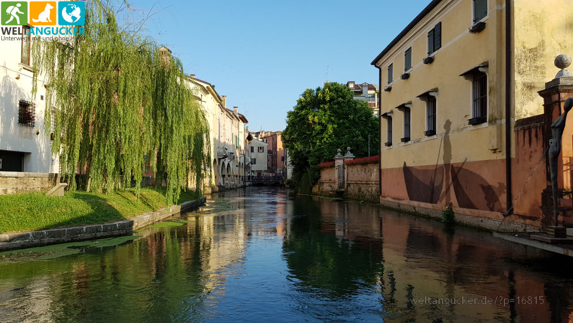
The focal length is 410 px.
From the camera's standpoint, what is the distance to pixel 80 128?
13.6 m

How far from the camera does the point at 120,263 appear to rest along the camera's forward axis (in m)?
7.84

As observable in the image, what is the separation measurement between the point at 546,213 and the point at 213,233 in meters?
8.92

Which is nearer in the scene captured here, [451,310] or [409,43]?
[451,310]

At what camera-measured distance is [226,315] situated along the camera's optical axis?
190 inches

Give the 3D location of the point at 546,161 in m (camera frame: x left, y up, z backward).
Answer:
(-6.32, 0.01, -9.88)

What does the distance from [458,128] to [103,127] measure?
1272cm

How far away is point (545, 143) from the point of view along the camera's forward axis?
10156mm

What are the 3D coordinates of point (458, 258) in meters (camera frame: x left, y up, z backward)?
(-3.50, -1.98, -8.27)

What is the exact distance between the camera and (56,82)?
44.3 feet

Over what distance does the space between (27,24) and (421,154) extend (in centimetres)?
1925

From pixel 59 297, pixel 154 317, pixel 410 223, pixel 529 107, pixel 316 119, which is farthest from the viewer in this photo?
pixel 316 119

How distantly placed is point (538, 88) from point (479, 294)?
28.9 ft

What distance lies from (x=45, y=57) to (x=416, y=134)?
51.2 feet

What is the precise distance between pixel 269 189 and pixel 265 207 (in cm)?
3906

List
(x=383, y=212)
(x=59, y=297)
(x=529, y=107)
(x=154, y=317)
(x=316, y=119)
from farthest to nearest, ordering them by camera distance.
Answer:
1. (x=316, y=119)
2. (x=383, y=212)
3. (x=529, y=107)
4. (x=59, y=297)
5. (x=154, y=317)

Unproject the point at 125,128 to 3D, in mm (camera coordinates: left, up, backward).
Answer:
(5506, 1110, -13883)

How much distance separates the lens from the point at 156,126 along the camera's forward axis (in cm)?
1534

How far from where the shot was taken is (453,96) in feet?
51.0

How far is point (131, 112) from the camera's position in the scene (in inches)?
552

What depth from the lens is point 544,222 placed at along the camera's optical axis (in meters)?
9.97

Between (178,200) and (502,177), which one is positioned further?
(178,200)

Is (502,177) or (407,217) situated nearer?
(502,177)
